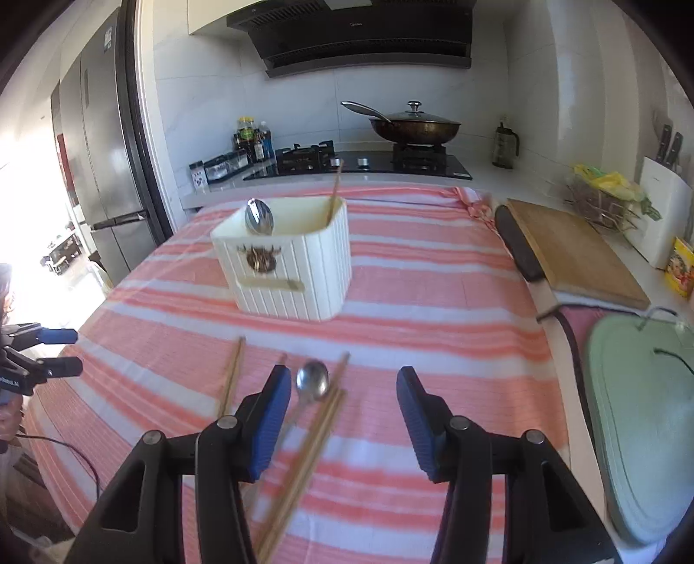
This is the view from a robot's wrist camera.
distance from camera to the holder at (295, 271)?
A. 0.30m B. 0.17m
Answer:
A. 0.30m
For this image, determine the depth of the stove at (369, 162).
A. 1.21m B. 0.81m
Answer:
B. 0.81m
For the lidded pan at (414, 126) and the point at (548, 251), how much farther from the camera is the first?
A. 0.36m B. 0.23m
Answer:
A. 0.36m
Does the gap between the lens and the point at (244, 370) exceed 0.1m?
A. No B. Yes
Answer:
B. Yes
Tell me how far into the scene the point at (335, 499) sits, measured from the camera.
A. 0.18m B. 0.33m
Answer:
A. 0.18m
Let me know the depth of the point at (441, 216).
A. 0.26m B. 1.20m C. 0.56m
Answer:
C. 0.56m
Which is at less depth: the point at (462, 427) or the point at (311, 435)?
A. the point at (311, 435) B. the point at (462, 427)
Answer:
B. the point at (462, 427)
